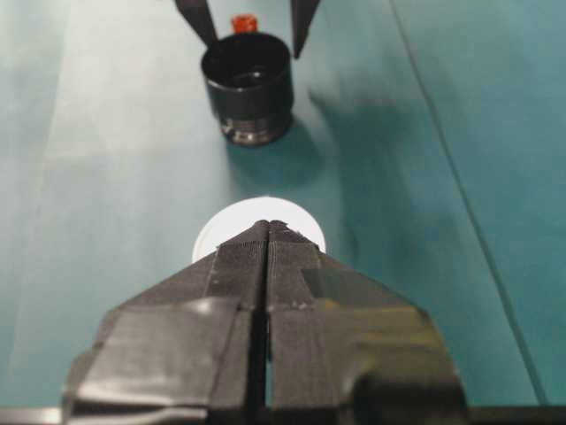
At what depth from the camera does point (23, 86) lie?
52.9 centimetres

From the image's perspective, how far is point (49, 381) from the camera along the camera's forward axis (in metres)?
0.357

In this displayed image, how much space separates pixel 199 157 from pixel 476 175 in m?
0.222

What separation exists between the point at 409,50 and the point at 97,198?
31.1 centimetres

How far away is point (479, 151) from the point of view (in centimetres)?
44.0

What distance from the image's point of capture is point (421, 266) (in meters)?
0.387

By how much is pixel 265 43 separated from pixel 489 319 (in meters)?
0.271

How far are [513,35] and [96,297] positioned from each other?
0.435 metres

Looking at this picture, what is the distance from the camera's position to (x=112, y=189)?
17.53 inches

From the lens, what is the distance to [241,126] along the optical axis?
431 millimetres

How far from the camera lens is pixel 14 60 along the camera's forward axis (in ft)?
1.811

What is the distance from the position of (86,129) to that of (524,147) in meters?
0.372

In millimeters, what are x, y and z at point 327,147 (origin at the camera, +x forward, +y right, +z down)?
(455, 27, -75)

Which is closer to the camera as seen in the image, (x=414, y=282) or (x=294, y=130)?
(x=414, y=282)

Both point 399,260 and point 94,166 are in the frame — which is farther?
point 94,166

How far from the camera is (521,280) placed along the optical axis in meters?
0.375

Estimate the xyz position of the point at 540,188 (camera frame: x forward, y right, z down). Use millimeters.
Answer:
(415, 186, -38)

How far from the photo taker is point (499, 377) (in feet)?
1.111

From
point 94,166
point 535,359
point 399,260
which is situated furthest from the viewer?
point 94,166

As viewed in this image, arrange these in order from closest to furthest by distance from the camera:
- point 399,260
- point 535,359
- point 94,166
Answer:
point 535,359
point 399,260
point 94,166

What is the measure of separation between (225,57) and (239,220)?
0.171 meters

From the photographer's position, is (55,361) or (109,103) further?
(109,103)

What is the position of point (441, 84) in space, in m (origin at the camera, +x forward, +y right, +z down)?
(0.486, 0.130, -0.136)
